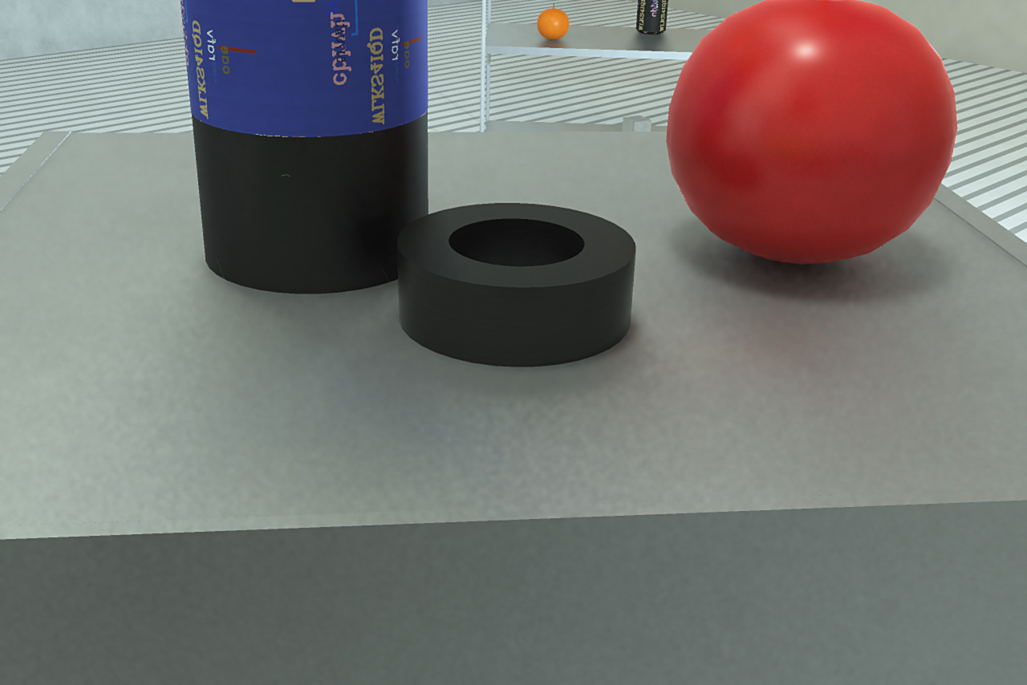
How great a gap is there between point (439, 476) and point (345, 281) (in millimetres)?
90

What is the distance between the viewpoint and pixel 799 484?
0.700 ft

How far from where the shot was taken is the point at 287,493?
0.206 metres

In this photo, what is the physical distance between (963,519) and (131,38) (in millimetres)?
3260

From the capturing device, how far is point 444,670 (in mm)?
213

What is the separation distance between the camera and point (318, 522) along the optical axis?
0.198m

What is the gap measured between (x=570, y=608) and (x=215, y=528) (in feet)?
0.213

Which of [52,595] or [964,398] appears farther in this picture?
[964,398]

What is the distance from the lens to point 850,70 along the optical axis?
0.273 meters

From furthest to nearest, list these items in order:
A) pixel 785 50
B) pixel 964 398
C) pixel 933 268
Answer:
pixel 933 268 > pixel 785 50 > pixel 964 398

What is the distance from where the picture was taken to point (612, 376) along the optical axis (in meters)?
0.251

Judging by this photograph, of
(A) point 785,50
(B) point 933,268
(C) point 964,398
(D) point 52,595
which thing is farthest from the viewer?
(B) point 933,268

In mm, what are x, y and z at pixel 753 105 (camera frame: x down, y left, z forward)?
(-57, -58, 278)

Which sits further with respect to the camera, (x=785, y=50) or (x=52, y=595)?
(x=785, y=50)

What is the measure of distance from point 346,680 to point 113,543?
50mm

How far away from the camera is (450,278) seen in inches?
9.81

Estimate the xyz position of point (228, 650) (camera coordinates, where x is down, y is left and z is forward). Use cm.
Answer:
(5.5, 5.1, 20.6)

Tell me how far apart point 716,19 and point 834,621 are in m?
3.733

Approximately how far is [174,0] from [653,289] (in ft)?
10.496

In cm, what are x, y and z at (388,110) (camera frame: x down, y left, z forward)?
(-5.6, 3.0, 27.7)

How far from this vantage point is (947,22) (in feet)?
10.595

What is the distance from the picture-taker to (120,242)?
1.037 ft

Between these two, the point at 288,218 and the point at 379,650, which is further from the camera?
the point at 288,218
